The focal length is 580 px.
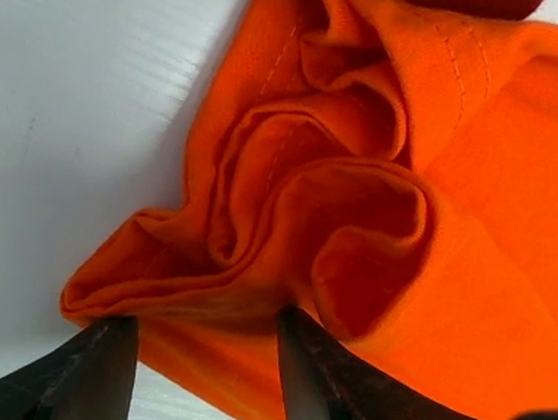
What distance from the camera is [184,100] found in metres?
0.13

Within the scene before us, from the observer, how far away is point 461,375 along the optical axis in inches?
7.07

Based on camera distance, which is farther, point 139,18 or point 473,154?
point 473,154

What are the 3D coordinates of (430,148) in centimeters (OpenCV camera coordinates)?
(3.5, -1.4, 13.9)

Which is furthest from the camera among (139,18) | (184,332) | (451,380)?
(451,380)

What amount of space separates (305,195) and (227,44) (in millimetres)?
39

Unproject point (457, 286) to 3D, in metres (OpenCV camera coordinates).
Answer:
(0.050, 0.022, 0.168)

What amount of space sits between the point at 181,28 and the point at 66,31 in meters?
0.03

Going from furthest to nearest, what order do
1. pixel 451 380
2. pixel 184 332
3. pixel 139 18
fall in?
pixel 451 380 → pixel 184 332 → pixel 139 18

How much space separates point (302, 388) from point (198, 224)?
0.05m

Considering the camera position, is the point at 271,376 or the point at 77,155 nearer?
the point at 77,155

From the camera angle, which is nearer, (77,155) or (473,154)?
(77,155)

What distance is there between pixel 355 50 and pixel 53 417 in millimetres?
97

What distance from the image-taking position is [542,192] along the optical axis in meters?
0.18

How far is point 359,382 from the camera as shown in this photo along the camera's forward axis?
9.1 centimetres

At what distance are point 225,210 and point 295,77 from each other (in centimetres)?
3.4

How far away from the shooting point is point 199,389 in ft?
0.51

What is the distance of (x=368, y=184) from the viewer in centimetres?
13.4

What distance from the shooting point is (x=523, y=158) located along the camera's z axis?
0.567 ft

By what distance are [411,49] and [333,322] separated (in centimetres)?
6.3

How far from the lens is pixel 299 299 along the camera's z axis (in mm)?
142

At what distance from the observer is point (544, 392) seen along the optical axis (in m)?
0.20

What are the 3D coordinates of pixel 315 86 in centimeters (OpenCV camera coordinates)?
(0.8, -2.8, 13.3)
